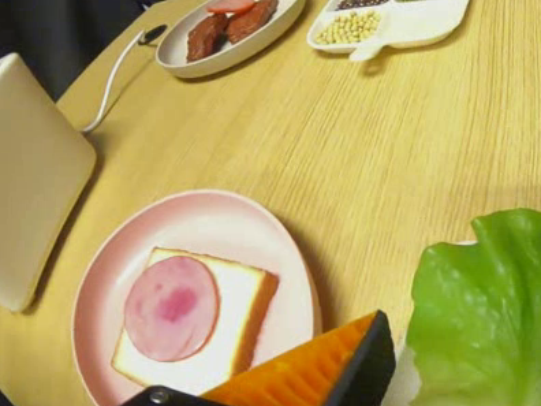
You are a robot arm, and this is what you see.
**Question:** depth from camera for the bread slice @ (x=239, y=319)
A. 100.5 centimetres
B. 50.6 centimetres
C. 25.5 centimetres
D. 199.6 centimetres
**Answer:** C

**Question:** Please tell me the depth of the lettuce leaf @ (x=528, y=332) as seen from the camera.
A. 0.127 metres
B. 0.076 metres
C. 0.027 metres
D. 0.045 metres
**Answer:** A

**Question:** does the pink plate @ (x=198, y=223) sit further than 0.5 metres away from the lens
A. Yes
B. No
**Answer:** B

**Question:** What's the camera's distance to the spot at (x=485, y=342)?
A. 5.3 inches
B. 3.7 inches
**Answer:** A

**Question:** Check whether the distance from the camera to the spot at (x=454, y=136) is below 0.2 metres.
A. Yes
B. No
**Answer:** B

